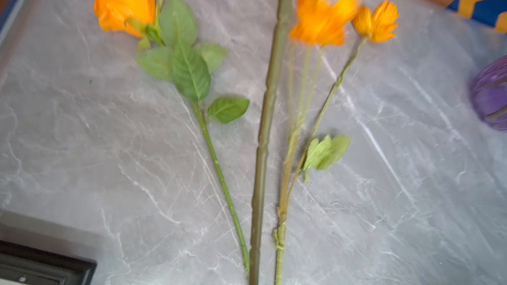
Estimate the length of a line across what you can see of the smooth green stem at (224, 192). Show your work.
Real size ≈ 18.4 cm
Opposite edges: (196, 102), (249, 268)
Size in the image = sqrt((249 - 196)^2 + (268 - 102)^2) = 174 px
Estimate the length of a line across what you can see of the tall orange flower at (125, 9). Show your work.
Real size ≈ 6.1 cm
Opposite edges: (94, 9), (155, 9)
Size in the image = 155 - 94 = 61 px
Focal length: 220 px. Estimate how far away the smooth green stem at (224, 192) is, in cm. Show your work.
Depth = focal length * real size / size in the image = 220 * 18.4 / 174 = 23.3 cm
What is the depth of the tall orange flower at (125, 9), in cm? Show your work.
Depth = focal length * real size / size in the image = 220 * 6.1 / 61 = 22.0 cm
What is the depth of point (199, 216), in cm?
23.7
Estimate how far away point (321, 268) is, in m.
0.251
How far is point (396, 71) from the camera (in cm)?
32.6
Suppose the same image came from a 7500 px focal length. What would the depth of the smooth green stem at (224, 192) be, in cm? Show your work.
Depth = focal length * real size / size in the image = 7500 * 18.4 / 174 = 793.1 cm
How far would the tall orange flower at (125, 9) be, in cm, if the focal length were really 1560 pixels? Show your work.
Depth = focal length * real size / size in the image = 1560 * 6.1 / 61 = 156.0 cm
